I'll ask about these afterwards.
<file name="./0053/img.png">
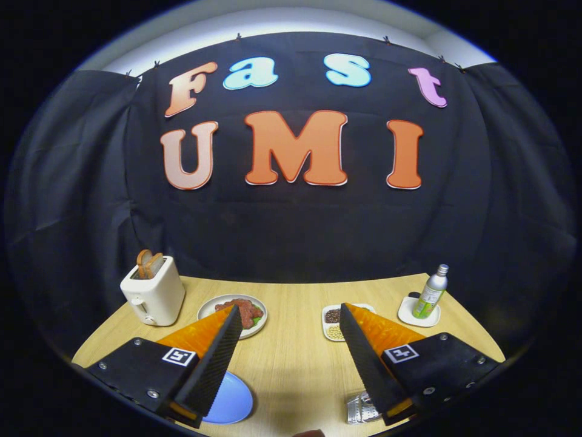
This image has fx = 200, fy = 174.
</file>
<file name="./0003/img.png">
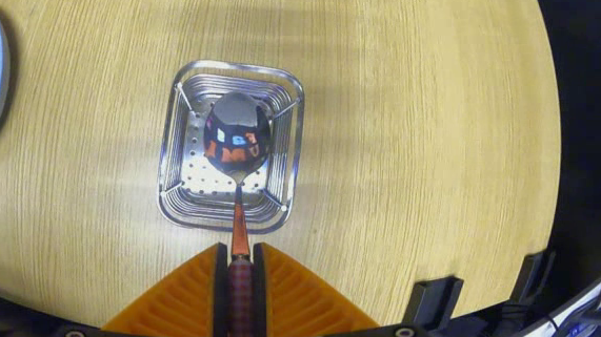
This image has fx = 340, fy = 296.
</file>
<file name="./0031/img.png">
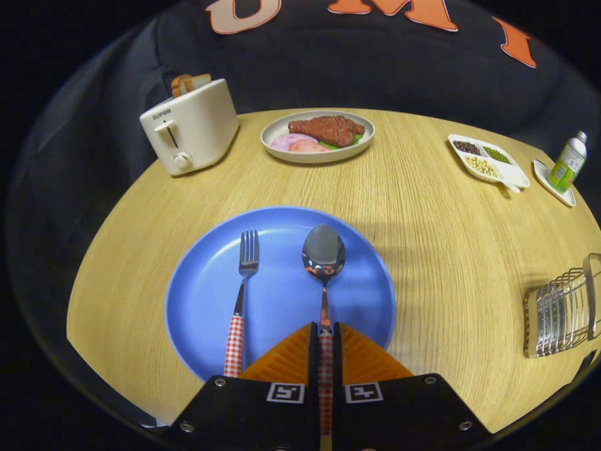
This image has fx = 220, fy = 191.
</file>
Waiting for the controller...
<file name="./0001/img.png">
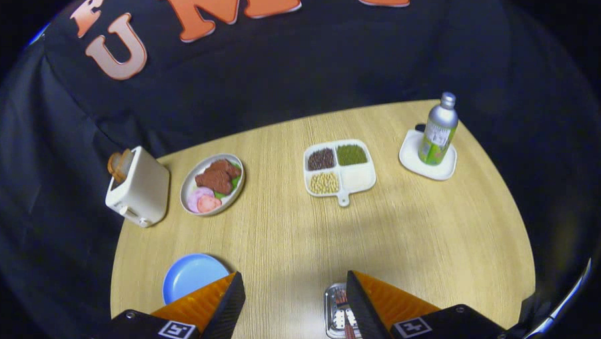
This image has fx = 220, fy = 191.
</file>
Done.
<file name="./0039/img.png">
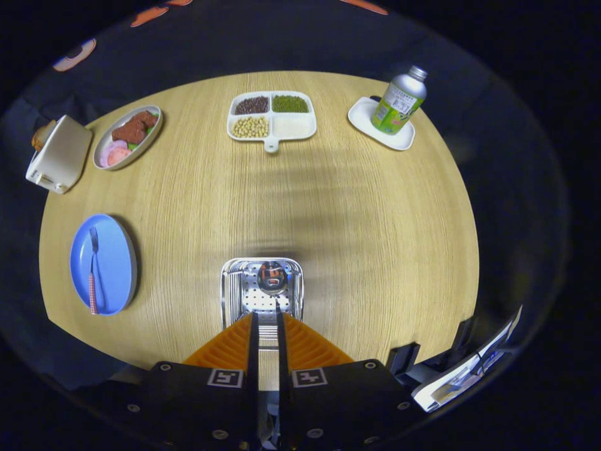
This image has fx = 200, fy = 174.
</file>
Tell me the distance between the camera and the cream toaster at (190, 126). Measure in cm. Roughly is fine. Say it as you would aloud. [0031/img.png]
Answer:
twenty-nine centimetres
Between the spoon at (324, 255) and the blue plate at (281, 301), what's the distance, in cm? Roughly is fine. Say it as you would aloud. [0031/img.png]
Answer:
six centimetres
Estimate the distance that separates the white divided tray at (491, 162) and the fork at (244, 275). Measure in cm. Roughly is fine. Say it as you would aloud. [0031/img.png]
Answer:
forty-four centimetres
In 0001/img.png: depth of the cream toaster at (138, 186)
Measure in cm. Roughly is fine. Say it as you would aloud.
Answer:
forty-five centimetres
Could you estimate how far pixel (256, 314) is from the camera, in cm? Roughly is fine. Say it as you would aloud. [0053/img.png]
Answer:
forty-eight centimetres
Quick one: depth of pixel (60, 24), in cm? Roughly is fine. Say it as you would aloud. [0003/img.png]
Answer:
twenty-four centimetres
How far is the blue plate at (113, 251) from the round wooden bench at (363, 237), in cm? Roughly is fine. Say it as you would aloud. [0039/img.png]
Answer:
forty-two centimetres
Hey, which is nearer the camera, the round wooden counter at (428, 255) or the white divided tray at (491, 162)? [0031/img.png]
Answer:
the round wooden counter
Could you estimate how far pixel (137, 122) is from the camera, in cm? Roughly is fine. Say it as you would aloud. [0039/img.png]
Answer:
twenty-eight centimetres
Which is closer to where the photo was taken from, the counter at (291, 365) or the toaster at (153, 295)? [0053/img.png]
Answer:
the counter
